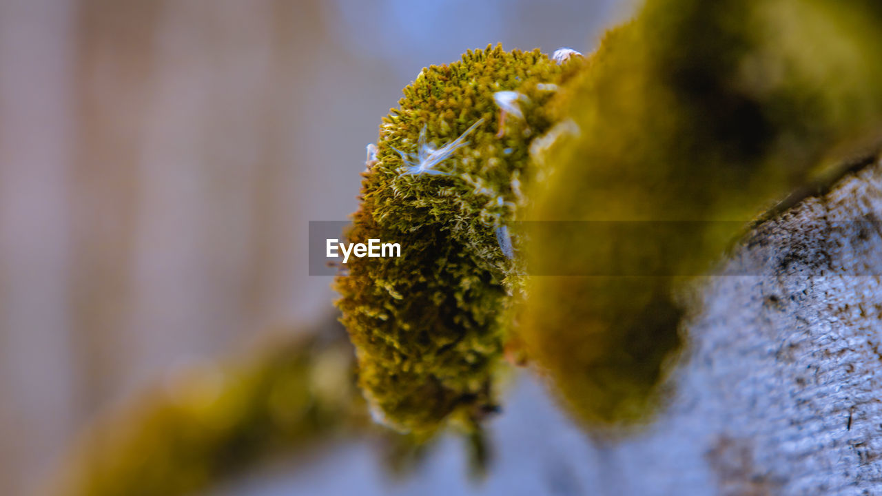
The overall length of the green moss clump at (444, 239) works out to 55 millimeters.
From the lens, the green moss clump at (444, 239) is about 76 millimeters away.
